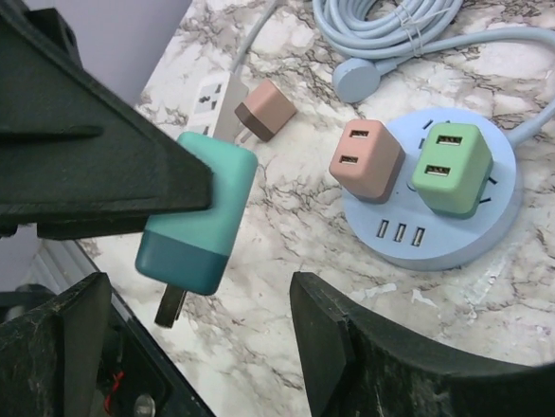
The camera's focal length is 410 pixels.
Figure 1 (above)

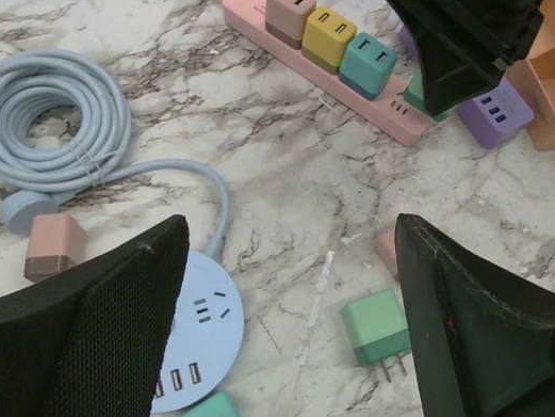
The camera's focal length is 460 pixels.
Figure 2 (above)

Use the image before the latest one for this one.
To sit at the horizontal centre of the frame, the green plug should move left.
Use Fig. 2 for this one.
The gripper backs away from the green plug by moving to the left.
